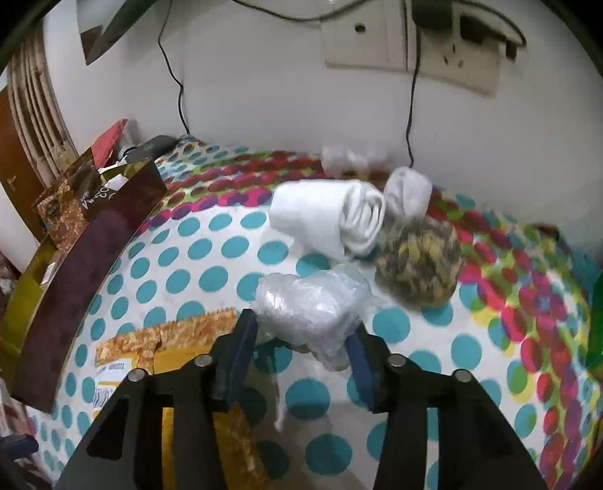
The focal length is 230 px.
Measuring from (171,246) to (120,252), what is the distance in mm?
79

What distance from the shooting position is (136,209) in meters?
0.228

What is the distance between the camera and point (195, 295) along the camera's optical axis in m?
0.161

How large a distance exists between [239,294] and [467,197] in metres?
0.243

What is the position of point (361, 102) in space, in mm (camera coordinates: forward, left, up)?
(207, -63, 151)

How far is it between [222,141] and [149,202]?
0.174 metres

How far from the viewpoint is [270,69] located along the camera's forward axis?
0.742 feet

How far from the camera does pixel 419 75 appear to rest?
0.154m

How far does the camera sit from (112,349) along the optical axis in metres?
0.100

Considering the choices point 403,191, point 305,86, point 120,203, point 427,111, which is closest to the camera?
point 403,191

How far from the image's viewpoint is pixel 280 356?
126 millimetres

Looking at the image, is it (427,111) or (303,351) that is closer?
(303,351)

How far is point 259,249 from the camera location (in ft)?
0.608

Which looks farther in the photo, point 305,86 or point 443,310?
point 305,86

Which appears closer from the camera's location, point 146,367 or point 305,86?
point 146,367

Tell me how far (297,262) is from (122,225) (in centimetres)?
20.6

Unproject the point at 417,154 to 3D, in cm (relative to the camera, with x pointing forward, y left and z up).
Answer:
(21.5, -12.3, 9.8)

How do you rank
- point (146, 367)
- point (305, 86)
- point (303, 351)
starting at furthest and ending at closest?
1. point (305, 86)
2. point (303, 351)
3. point (146, 367)

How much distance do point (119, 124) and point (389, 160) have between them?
2.208ft

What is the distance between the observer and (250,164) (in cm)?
29.2

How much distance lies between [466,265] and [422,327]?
0.068 meters

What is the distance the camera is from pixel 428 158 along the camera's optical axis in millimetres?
210

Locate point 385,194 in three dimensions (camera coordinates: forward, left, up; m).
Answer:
(0.160, -0.061, 0.037)
